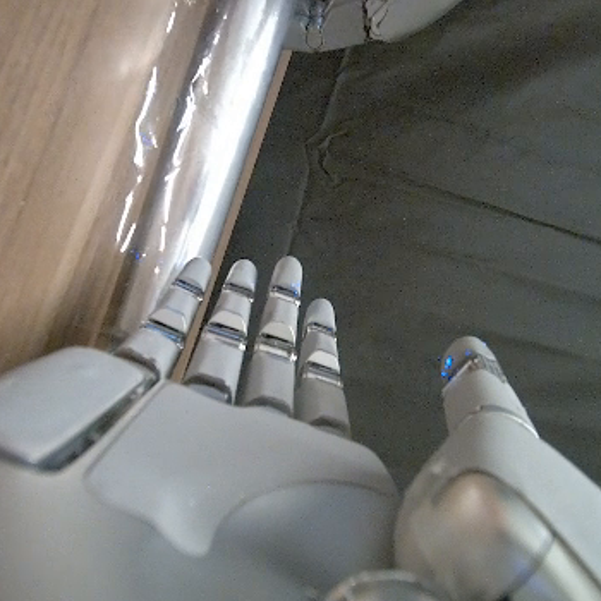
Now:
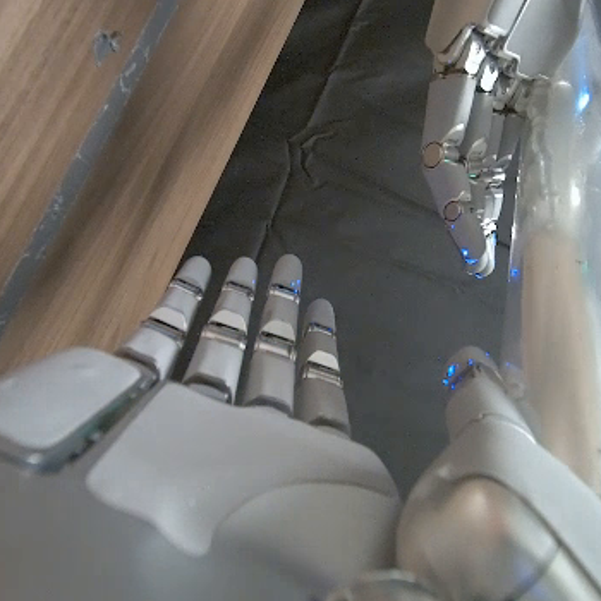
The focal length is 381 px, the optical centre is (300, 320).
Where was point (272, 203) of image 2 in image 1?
[296, 205]
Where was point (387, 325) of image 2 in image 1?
[415, 307]
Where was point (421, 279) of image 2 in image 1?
[444, 260]
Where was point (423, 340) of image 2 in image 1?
[450, 318]
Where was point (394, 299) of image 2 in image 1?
[419, 282]
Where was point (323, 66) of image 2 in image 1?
[331, 66]
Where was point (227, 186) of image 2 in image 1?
[252, 193]
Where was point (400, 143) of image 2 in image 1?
[412, 131]
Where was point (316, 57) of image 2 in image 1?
[323, 58]
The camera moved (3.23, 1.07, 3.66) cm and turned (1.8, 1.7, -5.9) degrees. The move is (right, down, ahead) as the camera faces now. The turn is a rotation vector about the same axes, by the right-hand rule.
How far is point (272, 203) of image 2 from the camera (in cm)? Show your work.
In image 1: (296, 205)
Lens distortion: small, but non-square pixels can throw off triangulation
Depth ≈ 53.9 cm
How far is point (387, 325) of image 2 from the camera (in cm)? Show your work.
In image 1: (415, 307)
Lens distortion: small
With the camera's turn undone = (415, 307) rotated by (-1.8, -1.7, 5.9) degrees = (403, 330)
Disparity in x = 403 − 387 = 16 px
Pixels from centre = 403 − 300 = 103 px
Depth = (focal length × move right − pixels from centre × move ahead) / disparity = (381 × 3.23 − 103 × 3.66) / 16 = (1230.63 − 376.98) / 16 = 853.65 / 16 = 53.4 cm
